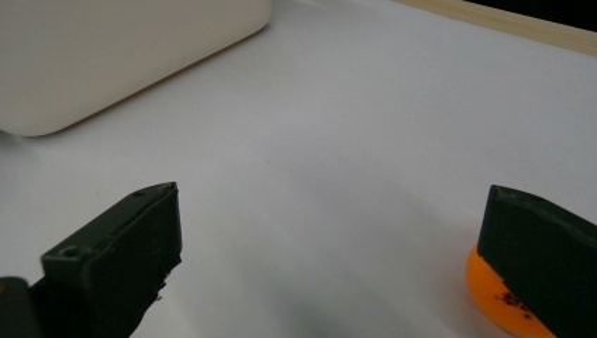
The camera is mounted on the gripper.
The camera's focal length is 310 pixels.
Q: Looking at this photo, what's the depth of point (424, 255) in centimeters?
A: Roughly 14.4 centimetres from the viewpoint.
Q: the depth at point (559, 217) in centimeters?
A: It's roughly 6.6 centimetres from the lens.
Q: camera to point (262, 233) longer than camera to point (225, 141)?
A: nope
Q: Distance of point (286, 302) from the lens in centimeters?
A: That's 13.6 centimetres.
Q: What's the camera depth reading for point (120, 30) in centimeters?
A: About 20.4 centimetres.
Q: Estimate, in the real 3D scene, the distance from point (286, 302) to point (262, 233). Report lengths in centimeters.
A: Around 3.7 centimetres.
